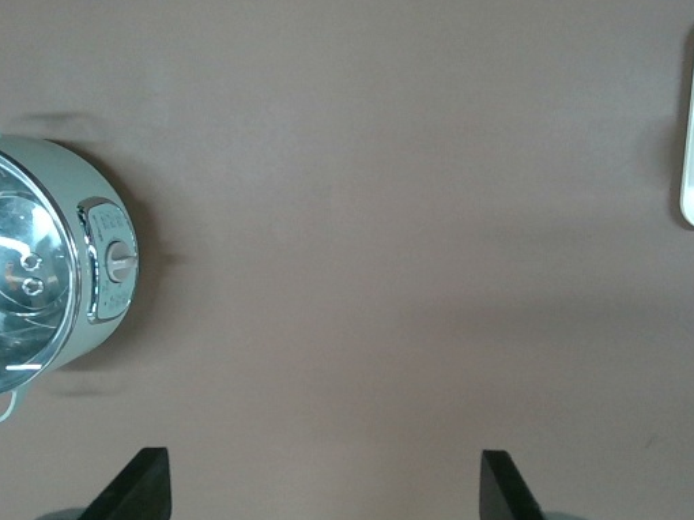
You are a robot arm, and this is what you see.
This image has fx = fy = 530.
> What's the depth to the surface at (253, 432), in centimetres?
62.6 cm
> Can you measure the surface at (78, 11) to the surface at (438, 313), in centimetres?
50.4 cm
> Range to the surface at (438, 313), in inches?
23.3 in
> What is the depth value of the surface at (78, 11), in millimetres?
567 mm
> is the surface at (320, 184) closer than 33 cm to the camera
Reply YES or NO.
NO
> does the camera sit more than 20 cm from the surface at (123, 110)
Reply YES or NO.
YES
